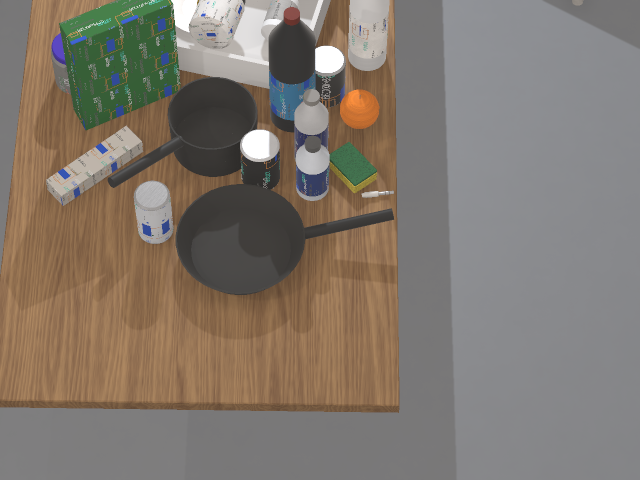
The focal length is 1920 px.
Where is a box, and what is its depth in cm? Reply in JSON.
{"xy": [120, 58], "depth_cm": 359.4}
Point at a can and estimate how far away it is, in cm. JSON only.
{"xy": [260, 159], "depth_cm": 355.5}
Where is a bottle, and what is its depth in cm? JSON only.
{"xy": [312, 169], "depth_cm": 355.0}
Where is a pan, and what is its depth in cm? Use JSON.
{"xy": [249, 237], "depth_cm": 358.8}
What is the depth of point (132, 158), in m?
3.68
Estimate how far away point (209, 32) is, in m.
3.73
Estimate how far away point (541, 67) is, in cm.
467.6
